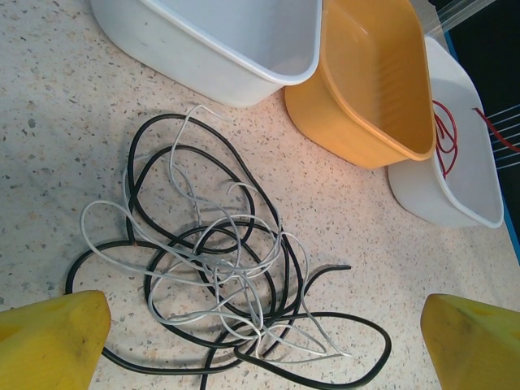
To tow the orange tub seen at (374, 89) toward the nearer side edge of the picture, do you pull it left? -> No
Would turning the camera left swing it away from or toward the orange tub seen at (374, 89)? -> Away from
